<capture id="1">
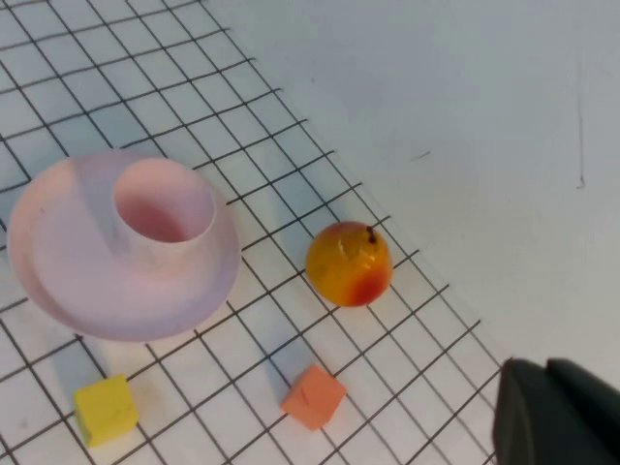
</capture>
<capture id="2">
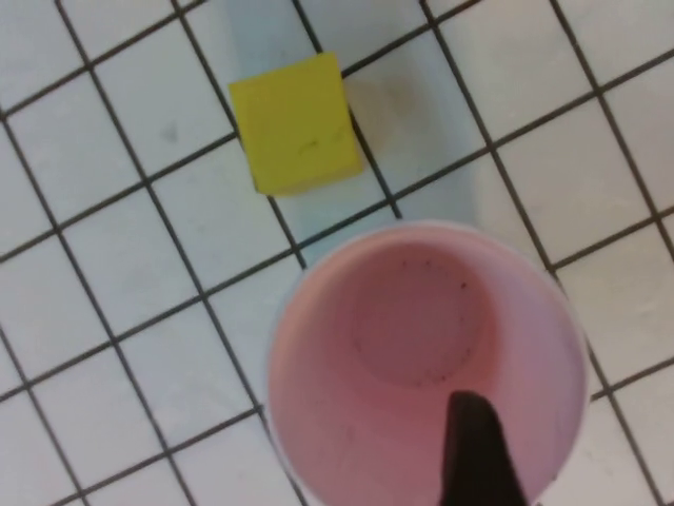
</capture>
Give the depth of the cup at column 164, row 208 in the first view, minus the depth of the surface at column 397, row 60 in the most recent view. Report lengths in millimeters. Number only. 232
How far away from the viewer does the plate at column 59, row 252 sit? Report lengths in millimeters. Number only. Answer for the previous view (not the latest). 498
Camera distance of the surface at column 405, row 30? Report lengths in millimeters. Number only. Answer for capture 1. 534
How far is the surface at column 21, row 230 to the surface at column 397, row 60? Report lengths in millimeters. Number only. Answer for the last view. 208
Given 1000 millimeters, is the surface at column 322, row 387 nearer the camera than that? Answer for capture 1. Yes.
